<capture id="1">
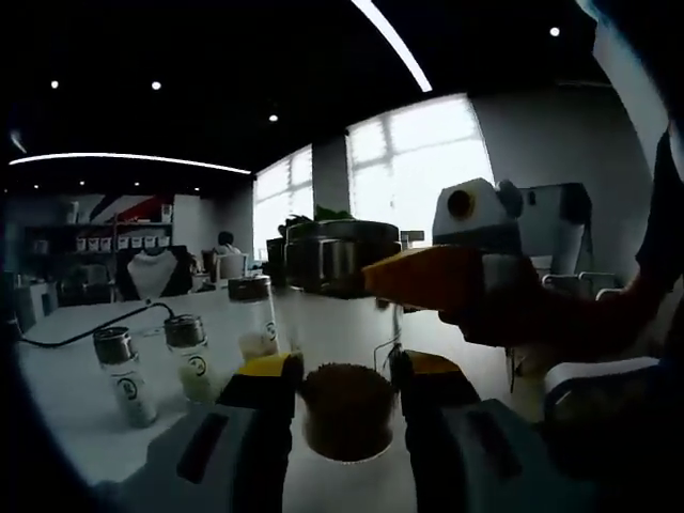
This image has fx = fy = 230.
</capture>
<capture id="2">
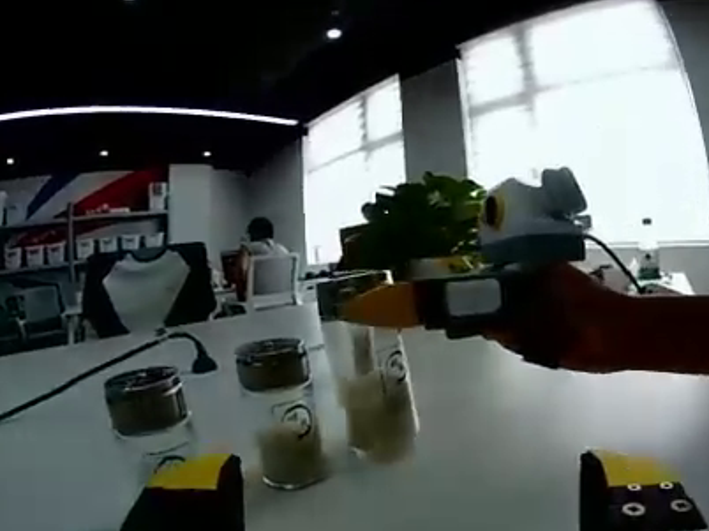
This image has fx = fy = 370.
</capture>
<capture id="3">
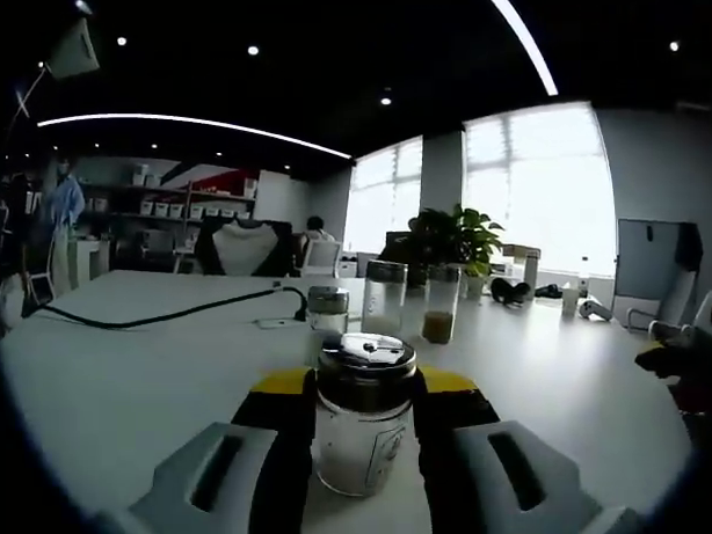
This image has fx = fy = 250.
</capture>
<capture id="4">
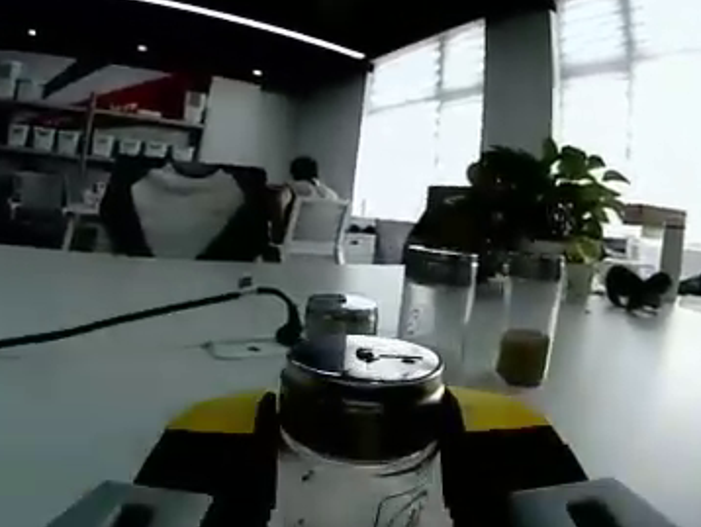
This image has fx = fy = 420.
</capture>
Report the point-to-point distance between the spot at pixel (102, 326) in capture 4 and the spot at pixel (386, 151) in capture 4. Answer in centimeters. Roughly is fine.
382 centimeters
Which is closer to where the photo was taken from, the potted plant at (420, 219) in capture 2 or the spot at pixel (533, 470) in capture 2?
the spot at pixel (533, 470) in capture 2
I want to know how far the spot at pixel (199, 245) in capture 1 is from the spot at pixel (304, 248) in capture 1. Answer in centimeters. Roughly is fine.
524 centimeters
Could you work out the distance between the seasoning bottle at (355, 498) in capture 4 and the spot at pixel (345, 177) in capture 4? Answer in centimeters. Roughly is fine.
446 centimeters
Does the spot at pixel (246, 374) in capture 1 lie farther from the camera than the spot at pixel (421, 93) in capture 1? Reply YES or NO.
NO
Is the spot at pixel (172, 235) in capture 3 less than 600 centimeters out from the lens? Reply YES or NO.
YES
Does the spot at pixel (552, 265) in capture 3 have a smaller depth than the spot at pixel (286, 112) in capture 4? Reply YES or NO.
YES
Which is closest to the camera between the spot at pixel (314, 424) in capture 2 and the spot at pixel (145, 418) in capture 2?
the spot at pixel (145, 418) in capture 2
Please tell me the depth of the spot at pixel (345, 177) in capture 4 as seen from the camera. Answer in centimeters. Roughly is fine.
444 centimeters
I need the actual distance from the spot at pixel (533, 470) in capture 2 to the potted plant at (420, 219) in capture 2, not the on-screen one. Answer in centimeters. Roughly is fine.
80 centimeters
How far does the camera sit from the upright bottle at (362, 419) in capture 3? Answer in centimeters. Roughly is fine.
9 centimeters
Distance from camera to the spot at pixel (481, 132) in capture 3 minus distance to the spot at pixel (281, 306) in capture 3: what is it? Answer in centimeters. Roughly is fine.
177 centimeters
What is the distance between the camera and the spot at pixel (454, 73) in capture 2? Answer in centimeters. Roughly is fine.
266 centimeters
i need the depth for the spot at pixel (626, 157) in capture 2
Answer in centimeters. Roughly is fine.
176 centimeters
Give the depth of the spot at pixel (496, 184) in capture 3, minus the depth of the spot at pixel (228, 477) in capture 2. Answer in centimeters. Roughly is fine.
209 centimeters
